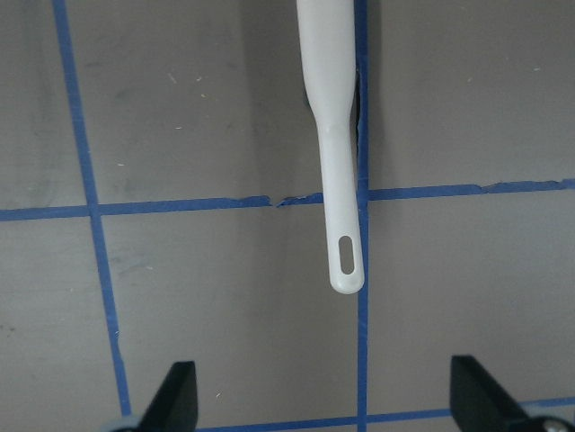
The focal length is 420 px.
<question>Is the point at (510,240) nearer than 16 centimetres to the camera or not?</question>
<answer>no</answer>
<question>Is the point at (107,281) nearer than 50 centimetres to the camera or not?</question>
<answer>yes</answer>
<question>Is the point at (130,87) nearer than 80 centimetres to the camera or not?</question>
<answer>yes</answer>
